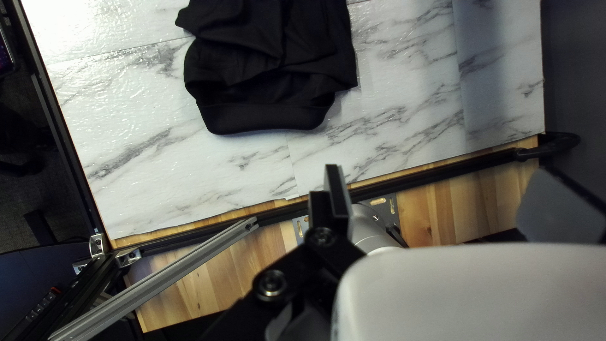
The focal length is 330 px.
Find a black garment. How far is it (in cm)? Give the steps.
Position in the image: (270, 57)
Edge pixels: (184, 68), (354, 59)
Span in the image = sqrt((354 - 184)^2 + (68 - 59)^2) = 170 px
True span: about 25.1 cm
Depth = focal length * true span / span in the image = 330 * 25.1 / 170 = 48.7 cm
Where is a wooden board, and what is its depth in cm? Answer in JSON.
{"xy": [455, 210], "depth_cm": 61.1}
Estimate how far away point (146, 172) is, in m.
0.509
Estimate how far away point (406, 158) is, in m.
0.572
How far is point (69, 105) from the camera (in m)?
0.474
